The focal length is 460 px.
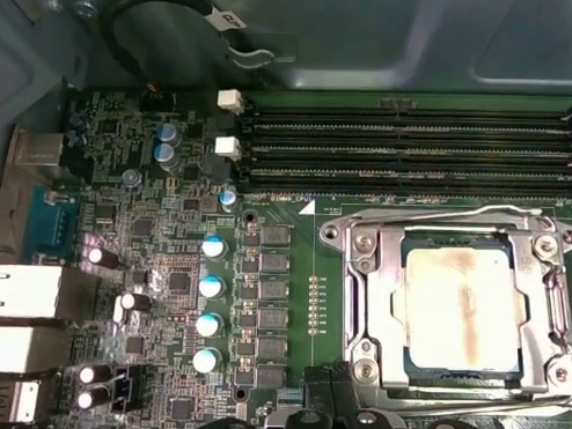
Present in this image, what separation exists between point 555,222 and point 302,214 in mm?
100

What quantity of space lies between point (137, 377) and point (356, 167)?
11.4 cm

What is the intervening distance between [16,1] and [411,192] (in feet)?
0.473

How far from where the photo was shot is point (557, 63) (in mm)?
173

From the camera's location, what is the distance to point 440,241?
17.8 cm

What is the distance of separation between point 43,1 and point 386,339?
0.506 feet

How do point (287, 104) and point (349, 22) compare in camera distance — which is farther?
point (287, 104)

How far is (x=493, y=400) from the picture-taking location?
0.161 meters

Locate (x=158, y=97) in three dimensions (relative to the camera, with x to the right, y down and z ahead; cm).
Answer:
(-5.5, -5.0, 19.7)

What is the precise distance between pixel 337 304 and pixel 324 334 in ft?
0.039

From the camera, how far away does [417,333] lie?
0.163m

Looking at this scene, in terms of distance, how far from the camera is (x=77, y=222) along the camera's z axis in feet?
0.610

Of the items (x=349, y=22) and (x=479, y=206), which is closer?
(x=349, y=22)

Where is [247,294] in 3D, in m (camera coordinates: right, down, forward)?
(-0.014, 0.030, 0.175)

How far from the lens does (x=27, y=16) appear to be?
12.8 centimetres

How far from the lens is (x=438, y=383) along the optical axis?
162mm

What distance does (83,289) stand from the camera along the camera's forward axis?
0.173 metres

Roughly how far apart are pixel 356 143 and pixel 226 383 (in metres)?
0.105

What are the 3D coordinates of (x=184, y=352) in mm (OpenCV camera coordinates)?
(-37, 51, 172)

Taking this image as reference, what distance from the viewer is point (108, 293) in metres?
0.179
